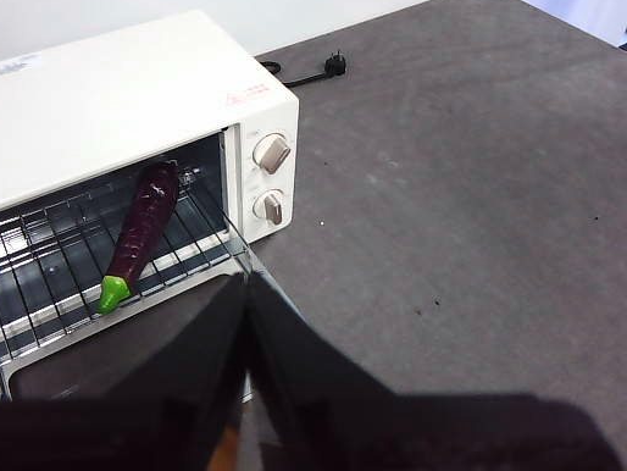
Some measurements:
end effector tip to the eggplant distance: 41.6 cm
